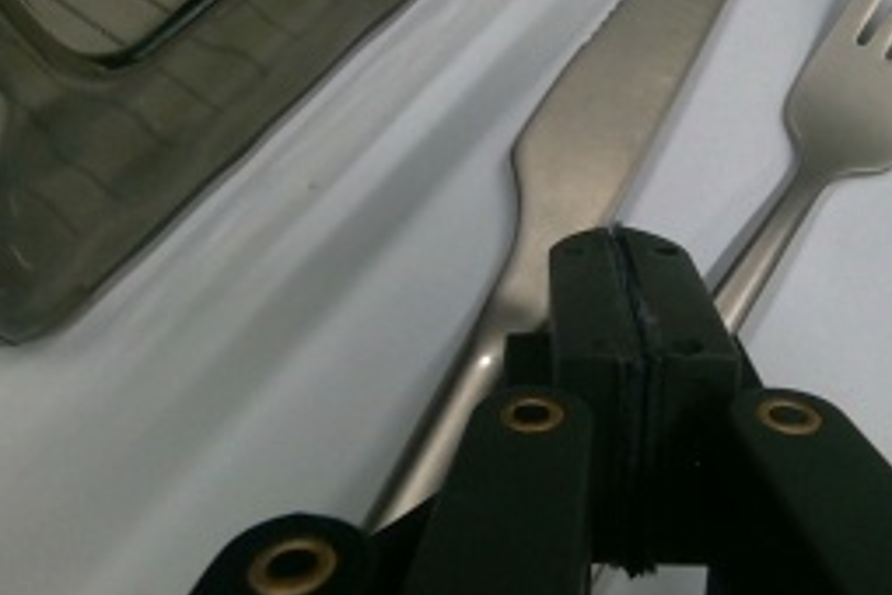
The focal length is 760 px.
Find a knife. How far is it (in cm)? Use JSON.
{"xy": [589, 131], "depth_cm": 13.4}
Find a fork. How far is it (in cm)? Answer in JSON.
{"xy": [883, 68], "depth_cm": 14.2}
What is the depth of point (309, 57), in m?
0.132
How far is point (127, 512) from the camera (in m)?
0.109
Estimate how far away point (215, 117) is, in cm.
12.0
